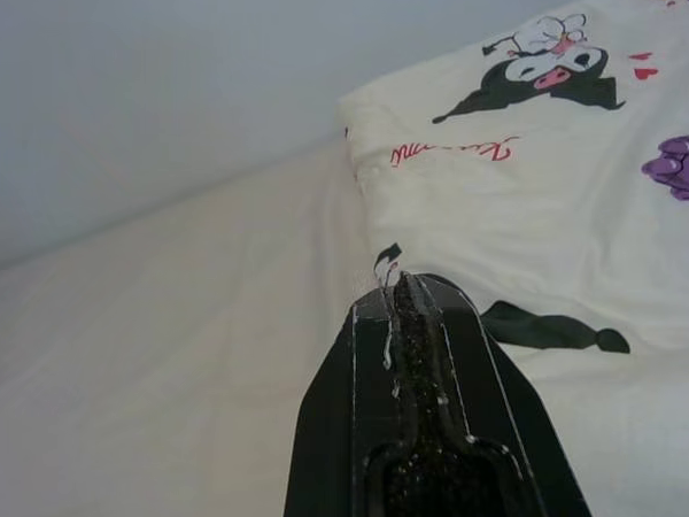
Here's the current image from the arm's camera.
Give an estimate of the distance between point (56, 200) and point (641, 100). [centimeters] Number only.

95.0

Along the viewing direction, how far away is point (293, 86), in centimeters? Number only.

79.8

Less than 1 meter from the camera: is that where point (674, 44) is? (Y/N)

Y

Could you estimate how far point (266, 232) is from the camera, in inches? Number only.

25.1

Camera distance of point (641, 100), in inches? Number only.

17.0

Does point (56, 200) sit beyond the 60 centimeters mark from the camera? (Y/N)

Y

